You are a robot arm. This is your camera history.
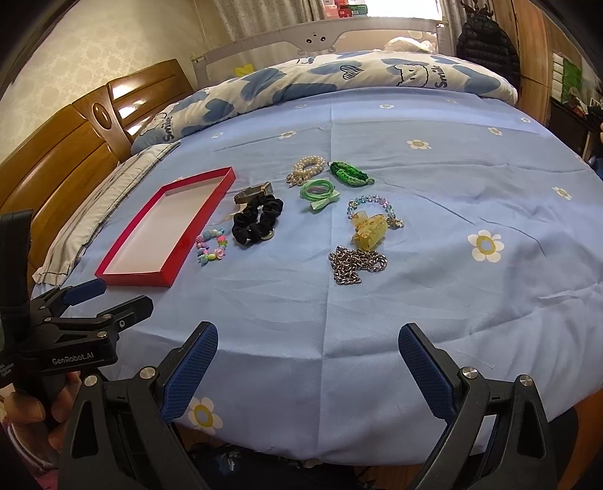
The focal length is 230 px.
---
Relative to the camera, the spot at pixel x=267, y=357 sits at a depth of 180 millimeters.
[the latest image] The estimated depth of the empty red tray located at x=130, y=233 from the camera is 382 millimeters.
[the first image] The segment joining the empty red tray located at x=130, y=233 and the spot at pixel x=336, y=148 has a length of 466 millimeters.
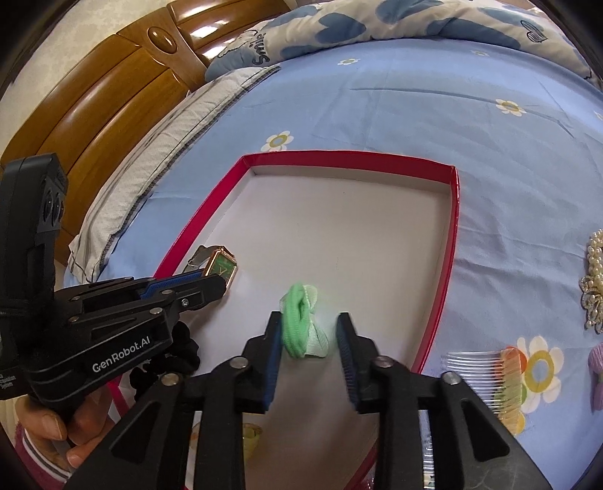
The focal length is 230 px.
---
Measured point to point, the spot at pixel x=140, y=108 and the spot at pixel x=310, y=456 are 997 millimeters apart.
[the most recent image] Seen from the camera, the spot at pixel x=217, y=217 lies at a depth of 225 millimeters.
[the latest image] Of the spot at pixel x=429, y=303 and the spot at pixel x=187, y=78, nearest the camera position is the spot at pixel x=429, y=303.
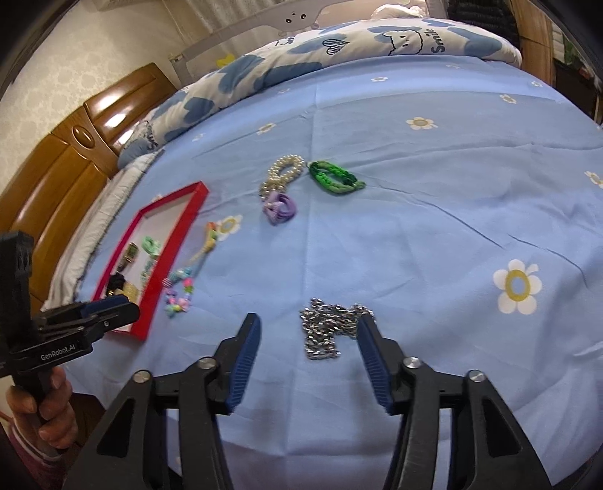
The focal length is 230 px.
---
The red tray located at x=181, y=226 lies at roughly 316 millimeters from the camera.
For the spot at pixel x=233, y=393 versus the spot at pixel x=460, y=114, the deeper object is the spot at pixel x=460, y=114.
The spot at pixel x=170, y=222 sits 377 millimeters from the camera.
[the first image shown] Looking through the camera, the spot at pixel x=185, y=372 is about 75 millimeters away.
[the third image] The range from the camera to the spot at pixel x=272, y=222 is 267 millimeters.
